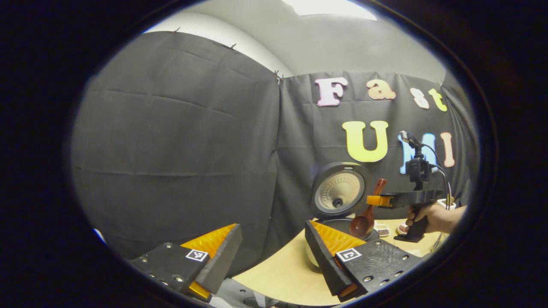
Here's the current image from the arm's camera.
The distance between the lens and the open rice cooker at (340, 194) is 52 centimetres.
For the surface at (293, 67) versus the surface at (296, 151), closer to the camera is the surface at (296, 151).
The real-world distance between the open rice cooker at (340, 194) and the surface at (310, 66) is approximately 325 centimetres.
The range from the camera to the surface at (310, 66) is 248 centimetres.
The distance between the camera and the surface at (272, 146) comes out to 111 centimetres.
